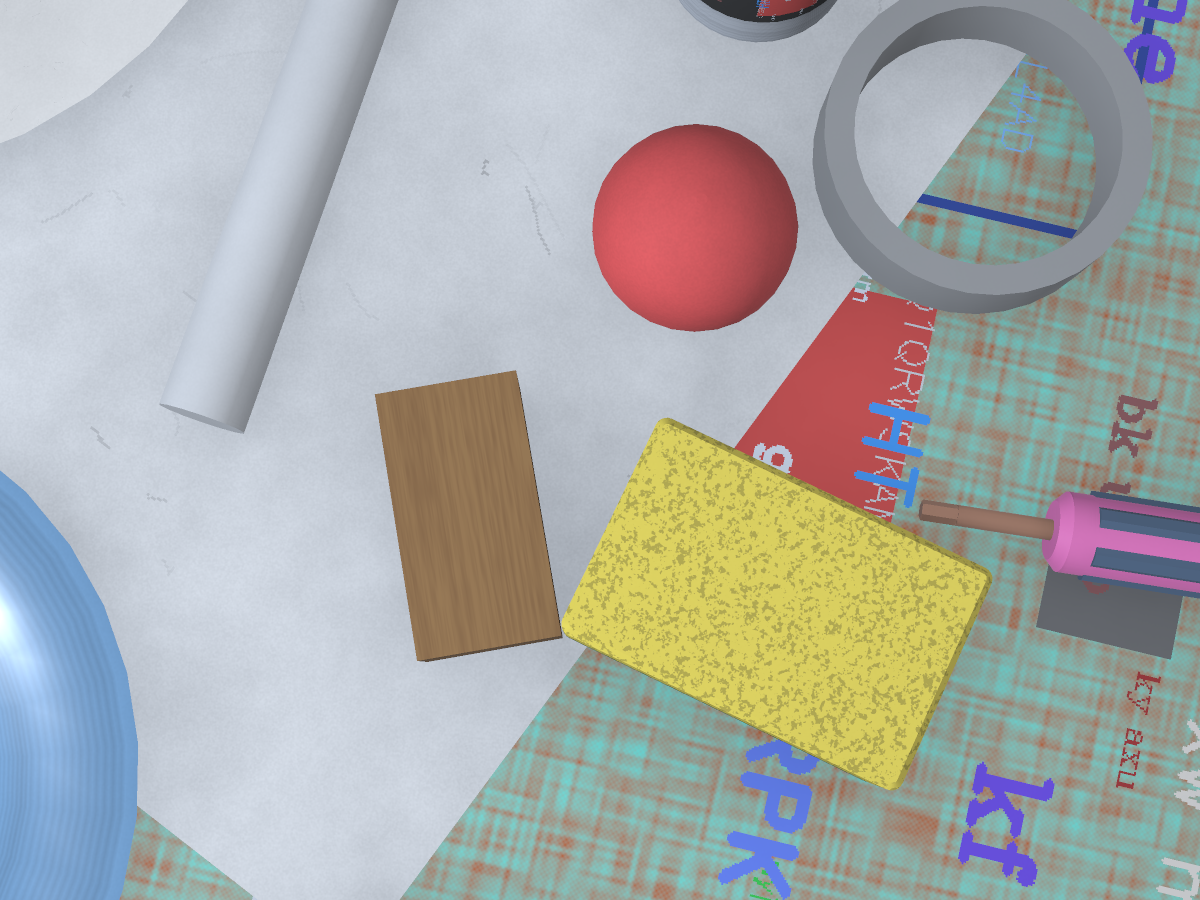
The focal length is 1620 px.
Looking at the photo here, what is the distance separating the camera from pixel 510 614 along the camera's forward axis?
0.433 metres

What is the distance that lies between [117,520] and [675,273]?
0.176m

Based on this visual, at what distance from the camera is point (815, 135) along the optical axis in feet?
1.570

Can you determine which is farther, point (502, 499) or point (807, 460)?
point (807, 460)

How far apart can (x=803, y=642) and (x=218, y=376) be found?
0.174 metres

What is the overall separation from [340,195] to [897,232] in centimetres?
16.2

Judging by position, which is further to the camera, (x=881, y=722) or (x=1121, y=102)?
(x=1121, y=102)

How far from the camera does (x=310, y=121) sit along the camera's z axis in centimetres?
45.6

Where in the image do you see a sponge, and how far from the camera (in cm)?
(777, 604), 42.7 cm

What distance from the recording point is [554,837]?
0.454 m

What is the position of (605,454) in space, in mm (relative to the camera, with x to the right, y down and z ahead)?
(2, 1, 469)

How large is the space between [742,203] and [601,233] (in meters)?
0.040

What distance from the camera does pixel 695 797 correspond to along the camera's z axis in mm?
456

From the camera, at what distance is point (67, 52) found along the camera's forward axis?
1.545 feet

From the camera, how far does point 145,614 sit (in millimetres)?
461

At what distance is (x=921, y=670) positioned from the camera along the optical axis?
1.393 feet

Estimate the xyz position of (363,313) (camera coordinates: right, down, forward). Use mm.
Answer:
(-69, -40, 474)

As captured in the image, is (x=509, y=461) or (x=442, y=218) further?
(x=442, y=218)
